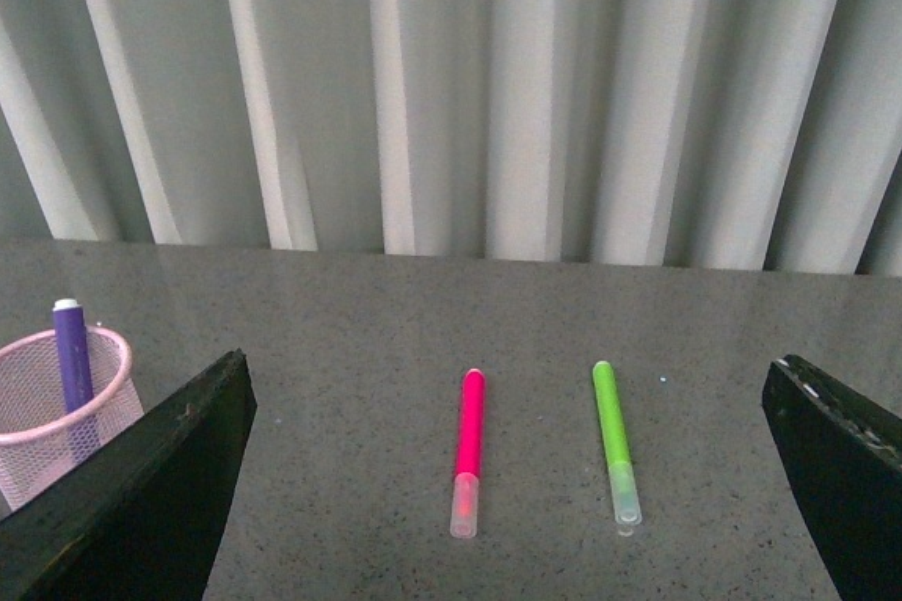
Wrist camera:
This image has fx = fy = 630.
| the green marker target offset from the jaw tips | 107 mm right, 260 mm down, 252 mm forward |
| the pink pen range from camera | 443 mm |
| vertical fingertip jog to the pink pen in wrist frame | 261 mm down |
